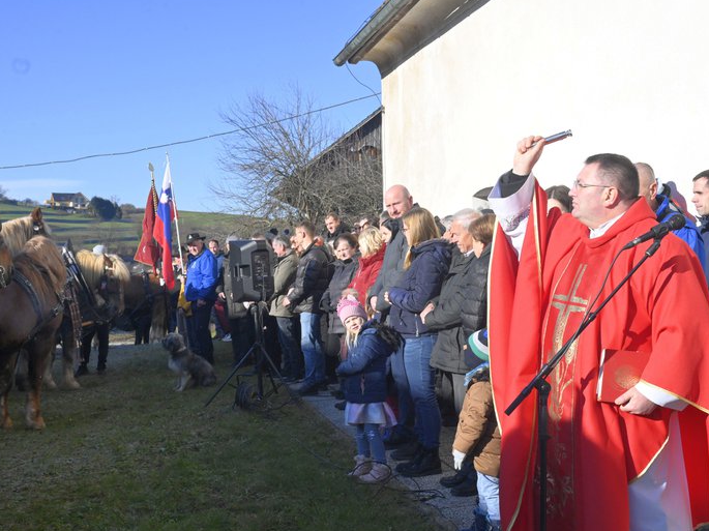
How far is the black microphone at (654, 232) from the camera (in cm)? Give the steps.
Edges: (625, 250), (678, 213)
Physical size across the view ≈ 23.8 cm
Size in the image = sqrt((678 - 625)^2 + (250 - 213)^2) = 65 px
Focal length ≈ 800 px
Distance = focal length * physical size / size in the image = 800 * 23.8 / 65 = 292.9 cm
